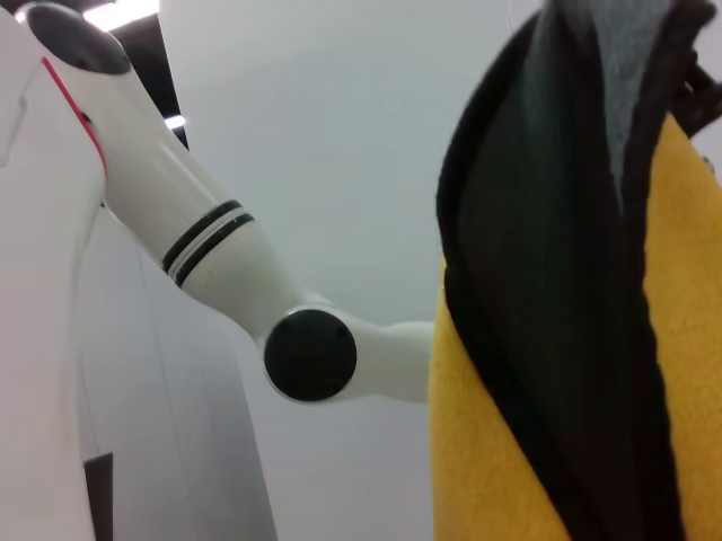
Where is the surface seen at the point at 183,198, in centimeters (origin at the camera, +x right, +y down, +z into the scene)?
(-13.3, -5.3, 49.1)

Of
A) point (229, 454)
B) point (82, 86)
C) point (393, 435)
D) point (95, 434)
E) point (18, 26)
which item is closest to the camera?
point (18, 26)

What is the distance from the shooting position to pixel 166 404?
2399 mm

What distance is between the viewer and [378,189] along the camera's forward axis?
769mm

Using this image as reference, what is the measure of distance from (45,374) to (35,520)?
6.2cm

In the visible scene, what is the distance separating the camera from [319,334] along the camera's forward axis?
47.5 centimetres

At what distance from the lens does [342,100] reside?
789 millimetres

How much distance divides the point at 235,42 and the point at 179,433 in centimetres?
186.9

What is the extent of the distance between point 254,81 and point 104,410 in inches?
63.93

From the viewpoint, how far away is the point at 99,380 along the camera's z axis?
7.067ft

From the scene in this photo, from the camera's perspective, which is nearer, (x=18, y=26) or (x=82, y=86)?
(x=18, y=26)

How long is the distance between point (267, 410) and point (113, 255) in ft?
5.788

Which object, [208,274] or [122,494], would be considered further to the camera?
[122,494]

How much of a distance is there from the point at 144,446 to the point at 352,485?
1.698 meters

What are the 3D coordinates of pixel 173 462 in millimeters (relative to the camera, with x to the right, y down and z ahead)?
(-668, 652, 2353)

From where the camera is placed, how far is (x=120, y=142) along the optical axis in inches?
18.74

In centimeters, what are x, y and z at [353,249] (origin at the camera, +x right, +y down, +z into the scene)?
(-1.7, -2.6, 76.9)

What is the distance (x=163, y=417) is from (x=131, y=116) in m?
2.053

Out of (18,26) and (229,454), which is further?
(229,454)

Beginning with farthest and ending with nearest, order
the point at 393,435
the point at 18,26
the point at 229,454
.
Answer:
1. the point at 229,454
2. the point at 393,435
3. the point at 18,26

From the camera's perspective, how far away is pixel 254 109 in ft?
2.666

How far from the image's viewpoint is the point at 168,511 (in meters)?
2.266

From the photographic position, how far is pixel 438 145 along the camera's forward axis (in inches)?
29.86
